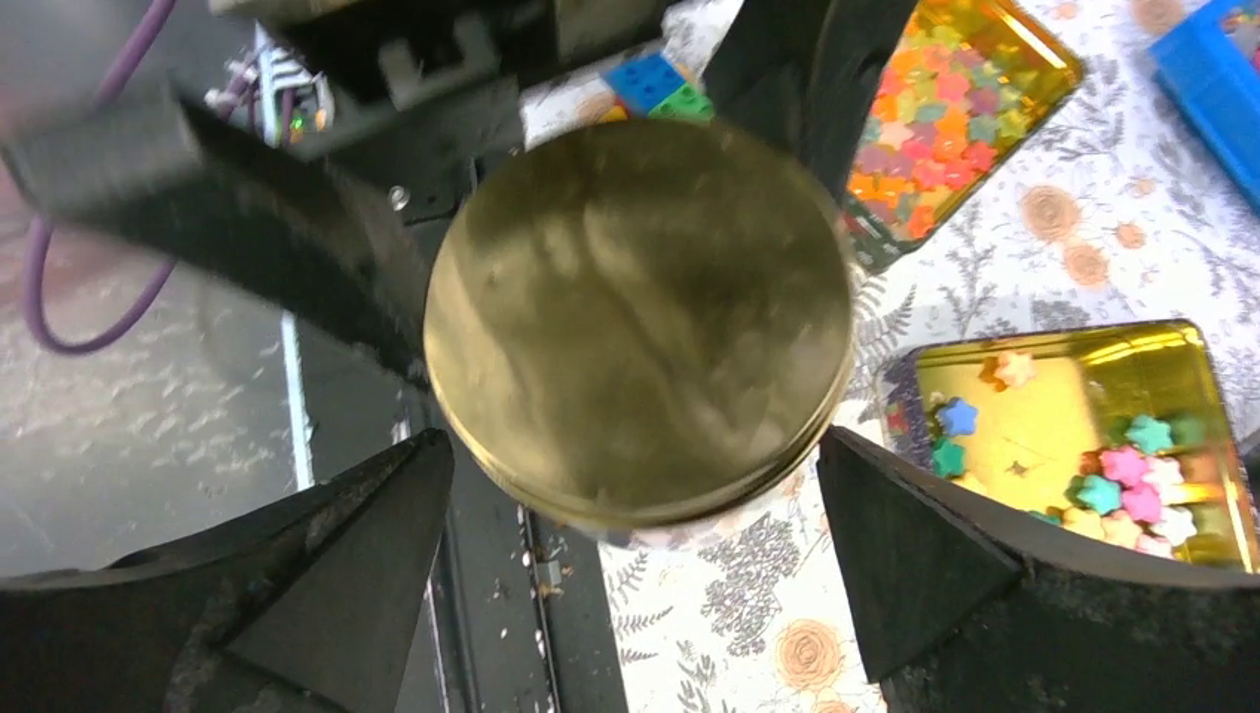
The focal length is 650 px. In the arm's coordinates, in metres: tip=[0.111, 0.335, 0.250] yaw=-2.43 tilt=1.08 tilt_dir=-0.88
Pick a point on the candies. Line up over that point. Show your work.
Candies: pixel (1129, 477)
Where the gripper would land: (632, 442)
Offset right in the image ≈ 0.296 m
Offset up in the image ≈ -0.004 m
Image right, in the arm's axes = (cos(yaw), sin(yaw)) = (cos(-2.43), sin(-2.43)) = (-0.757, -0.653)
Image up, in the arm's axes = (-sin(yaw), cos(yaw)) = (0.653, -0.757)
Move = offset right × image right + offset up × image up = 0.296 × (-0.757, -0.653) + (-0.004) × (0.653, -0.757) = (-0.227, -0.190) m
Target = tip + move = (0.111, 0.335) + (-0.227, -0.190) = (-0.116, 0.145) m
Distance to move = √((-0.227)² + (-0.190)²) = 0.296 m
Lined up to begin with (within 0.02 m)? 0.296 ≥ 0.02, so no
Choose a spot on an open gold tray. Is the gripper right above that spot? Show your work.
Open gold tray: pixel (1039, 431)
Where the gripper would land: (632, 442)
Offset right in the image ≈ 0.254 m
Offset up in the image ≈ 0.025 m
Image right, in the arm's axes = (cos(yaw), sin(yaw)) = (cos(-2.43), sin(-2.43)) = (-0.757, -0.653)
Image up, in the arm's axes = (-sin(yaw), cos(yaw)) = (0.653, -0.757)
Move = offset right × image right + offset up × image up = 0.254 × (-0.757, -0.653) + 0.025 × (0.653, -0.757) = (-0.176, -0.185) m
Target = tip + move = (0.111, 0.335) + (-0.176, -0.185) = (-0.065, 0.150) m
Distance to move = √((-0.176)² + (-0.185)²) = 0.255 m
Lined up (within 0.02 m)? 0.255 ≥ 0.02, so no
